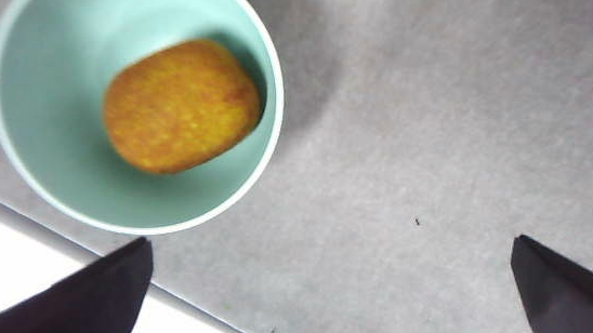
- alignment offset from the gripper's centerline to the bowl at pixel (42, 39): 12.9 cm left, 3.3 cm up
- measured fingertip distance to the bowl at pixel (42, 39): 17.6 cm
